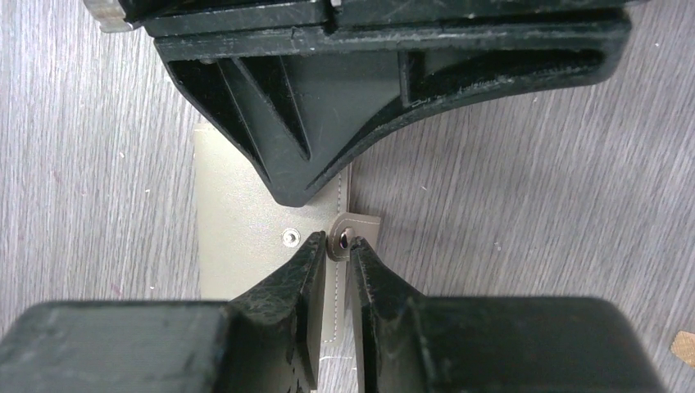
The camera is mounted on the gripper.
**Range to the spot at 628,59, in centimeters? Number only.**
15.8

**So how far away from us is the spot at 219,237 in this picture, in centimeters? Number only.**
16.7

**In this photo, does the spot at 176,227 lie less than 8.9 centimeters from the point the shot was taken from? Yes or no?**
no

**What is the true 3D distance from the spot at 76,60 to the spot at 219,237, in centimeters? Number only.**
12.4

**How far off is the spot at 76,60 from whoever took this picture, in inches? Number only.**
7.3

